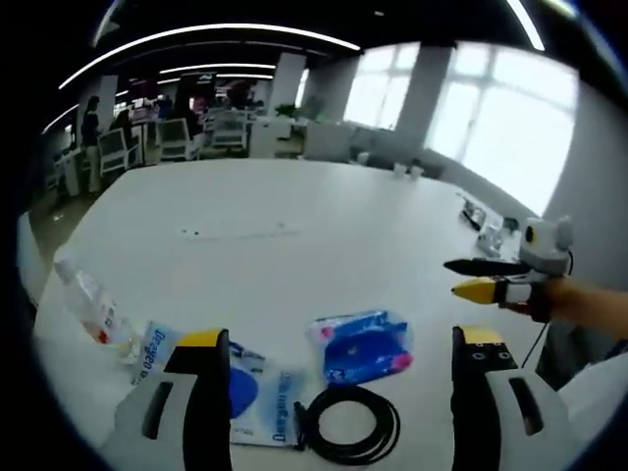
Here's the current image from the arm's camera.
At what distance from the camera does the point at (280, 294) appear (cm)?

about 31.6 centimetres

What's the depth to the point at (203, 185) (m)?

about 0.559 metres

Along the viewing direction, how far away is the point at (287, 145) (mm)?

about 3390 millimetres

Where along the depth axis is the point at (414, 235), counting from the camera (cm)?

about 58.1 centimetres

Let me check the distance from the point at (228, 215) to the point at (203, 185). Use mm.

about 224 millimetres

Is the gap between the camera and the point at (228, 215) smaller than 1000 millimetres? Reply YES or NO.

YES

